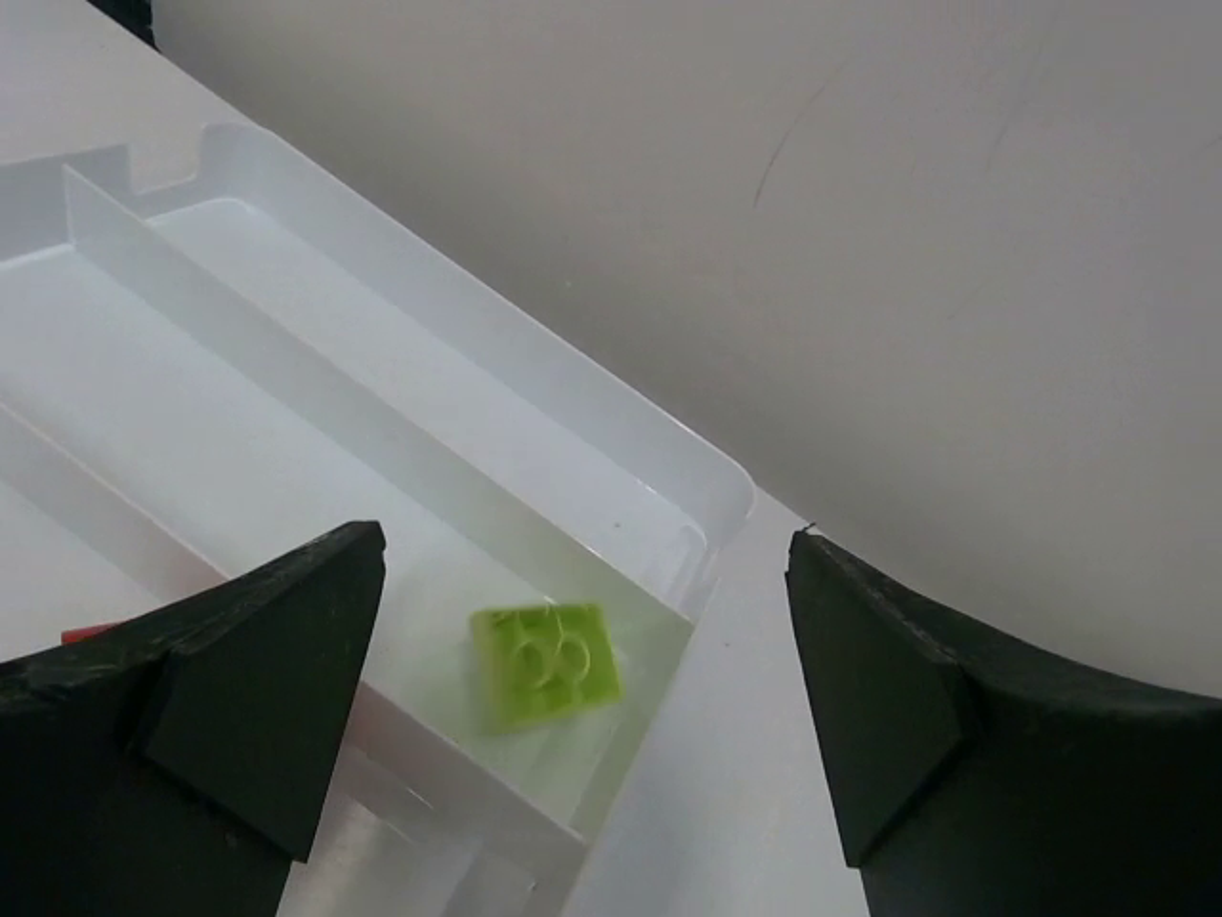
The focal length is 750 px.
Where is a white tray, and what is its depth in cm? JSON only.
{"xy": [249, 367], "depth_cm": 26.1}
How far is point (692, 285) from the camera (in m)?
0.37
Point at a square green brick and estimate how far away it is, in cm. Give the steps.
Pixel: (548, 667)
Endpoints: (481, 674), (609, 644)
Apparent span = √((609 - 481)² + (674 - 644)²) = 131 px
Physical span ≈ 3.9 cm
Distance from the camera = focal length · physical span / apparent span = 750 · 3.9 / 131 = 22.3 cm
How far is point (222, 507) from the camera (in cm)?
22.6
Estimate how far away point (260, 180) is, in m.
0.32
